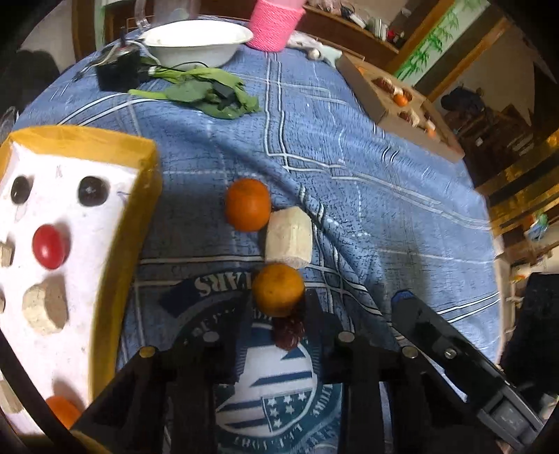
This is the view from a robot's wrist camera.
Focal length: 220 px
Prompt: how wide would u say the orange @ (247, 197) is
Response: Around 29 millimeters, I'd say.

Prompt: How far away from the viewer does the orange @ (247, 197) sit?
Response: Maybe 128 millimeters.

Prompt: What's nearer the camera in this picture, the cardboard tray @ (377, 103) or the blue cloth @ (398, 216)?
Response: The blue cloth is nearer.

